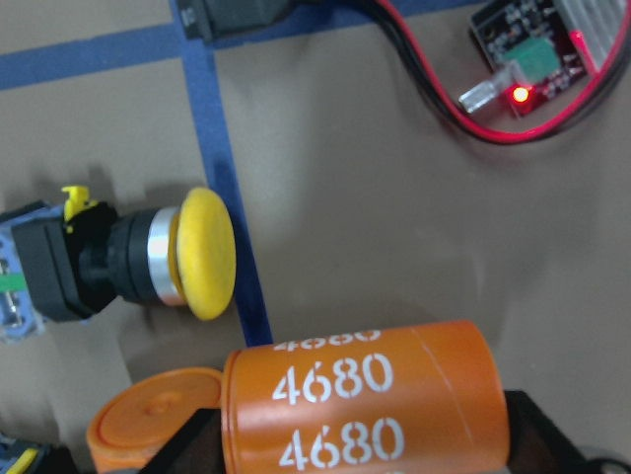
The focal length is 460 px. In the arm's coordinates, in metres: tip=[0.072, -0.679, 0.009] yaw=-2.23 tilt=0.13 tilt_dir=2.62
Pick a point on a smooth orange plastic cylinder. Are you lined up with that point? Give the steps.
Smooth orange plastic cylinder: pixel (406, 400)
Going straight down, the gripper lands at: (350, 380)
Offset right in the picture: about 0.010 m
Offset up in the picture: about 0.026 m (as if seen from straight overhead; perspective puts the point's pixel below the landing spot)
Picture right, in the arm's axes = (cos(yaw), sin(yaw)) = (cos(-2.23), sin(-2.23)) = (-0.612, -0.790)
Picture up, in the arm's axes = (-sin(yaw), cos(yaw)) = (0.790, -0.612)
Move = offset right * picture right + offset up * picture up = 0.010 * (-0.612, -0.790) + 0.026 * (0.790, -0.612) = (0.014, -0.024) m
Goal = tip + move = (0.072, -0.679) + (0.014, -0.024) = (0.086, -0.703) m
Length of the move = sqrt(0.014^2 + (-0.024)^2) = 0.028 m
Lined up (within 0.02 m)? 0.028 >= 0.02, so no
